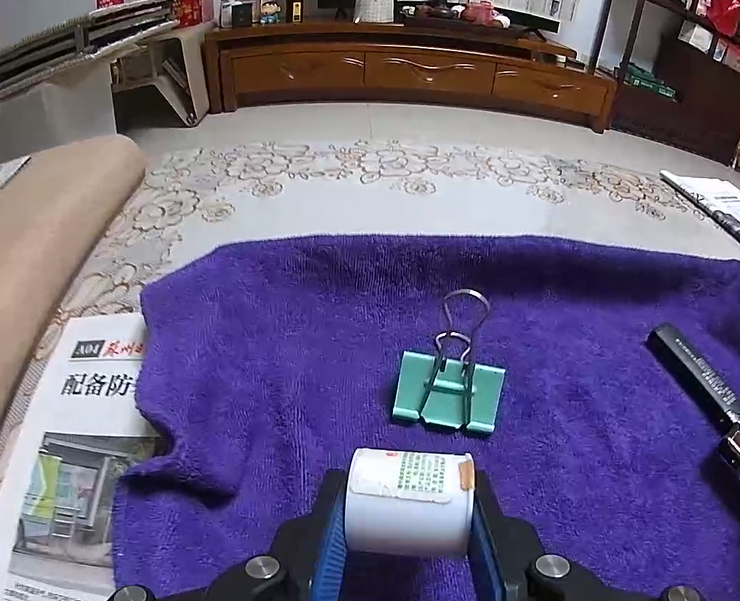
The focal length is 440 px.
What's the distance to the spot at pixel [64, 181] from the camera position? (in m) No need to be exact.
0.27 m.
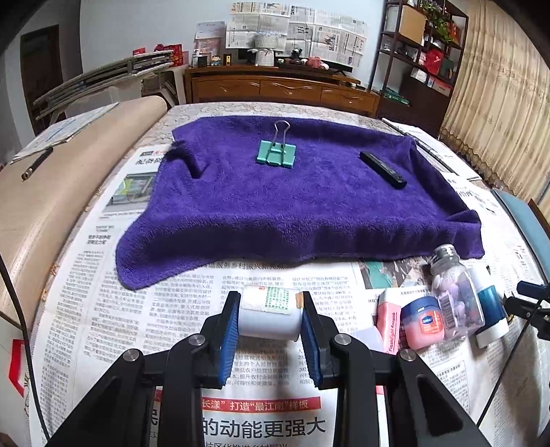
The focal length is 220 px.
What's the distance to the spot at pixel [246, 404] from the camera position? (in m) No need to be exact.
0.09 m.
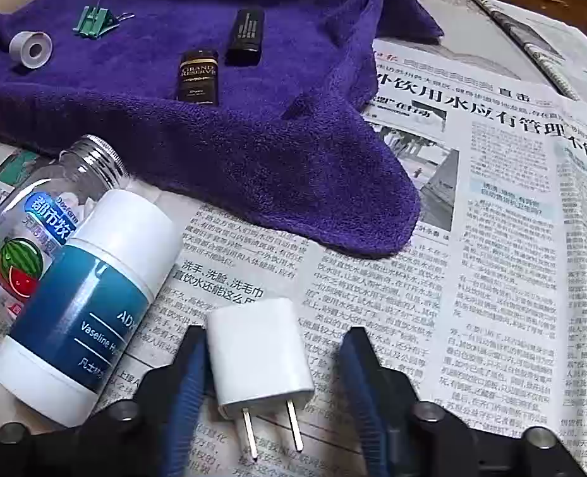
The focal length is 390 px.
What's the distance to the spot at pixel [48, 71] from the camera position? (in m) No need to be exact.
0.23 m.
